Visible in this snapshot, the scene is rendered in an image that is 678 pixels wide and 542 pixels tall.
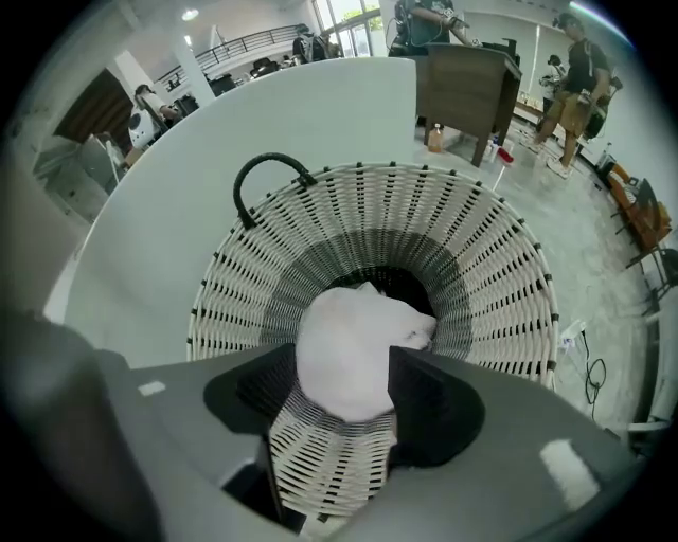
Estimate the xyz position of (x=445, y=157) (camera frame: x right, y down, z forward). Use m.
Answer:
(0.717, -0.773, 0.857)

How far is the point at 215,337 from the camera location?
0.179 metres

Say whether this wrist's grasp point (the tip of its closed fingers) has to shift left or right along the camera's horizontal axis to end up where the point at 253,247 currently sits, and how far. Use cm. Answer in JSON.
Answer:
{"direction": "left", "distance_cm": 13.2}

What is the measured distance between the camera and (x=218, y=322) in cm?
18.6

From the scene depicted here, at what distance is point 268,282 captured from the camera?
0.277 meters

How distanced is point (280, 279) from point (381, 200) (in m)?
0.239

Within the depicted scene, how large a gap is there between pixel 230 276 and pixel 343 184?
0.711 ft

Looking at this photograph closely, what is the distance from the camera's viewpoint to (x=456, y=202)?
204mm

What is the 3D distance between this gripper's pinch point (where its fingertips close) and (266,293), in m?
0.215

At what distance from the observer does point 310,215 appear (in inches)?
10.39

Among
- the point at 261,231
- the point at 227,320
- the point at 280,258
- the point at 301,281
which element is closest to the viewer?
the point at 227,320

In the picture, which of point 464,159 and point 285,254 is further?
point 464,159

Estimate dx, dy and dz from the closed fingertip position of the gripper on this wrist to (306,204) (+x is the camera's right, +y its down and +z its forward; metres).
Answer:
(-0.049, -0.156, 0.136)

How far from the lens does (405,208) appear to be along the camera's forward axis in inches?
10.06

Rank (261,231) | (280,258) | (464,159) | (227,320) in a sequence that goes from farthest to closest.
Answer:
1. (464,159)
2. (280,258)
3. (261,231)
4. (227,320)

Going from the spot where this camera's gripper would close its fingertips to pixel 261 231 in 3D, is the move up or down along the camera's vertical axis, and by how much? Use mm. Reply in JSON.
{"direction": "up", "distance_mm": 112}

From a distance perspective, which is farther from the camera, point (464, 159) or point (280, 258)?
point (464, 159)

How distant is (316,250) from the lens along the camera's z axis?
13.18 inches

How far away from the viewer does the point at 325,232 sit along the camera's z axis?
30.5 centimetres

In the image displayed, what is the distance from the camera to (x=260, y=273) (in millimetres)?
256

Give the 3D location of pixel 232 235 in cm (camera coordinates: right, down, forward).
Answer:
(-15.4, -4.7, 19.8)

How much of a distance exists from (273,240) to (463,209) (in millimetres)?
311

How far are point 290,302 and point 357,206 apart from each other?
0.242 m

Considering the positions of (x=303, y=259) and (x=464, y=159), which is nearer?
(x=303, y=259)

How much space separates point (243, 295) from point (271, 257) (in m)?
0.082

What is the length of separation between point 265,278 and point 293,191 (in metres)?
0.157

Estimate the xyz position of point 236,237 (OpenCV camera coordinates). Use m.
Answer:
(-0.152, -0.045, 0.205)
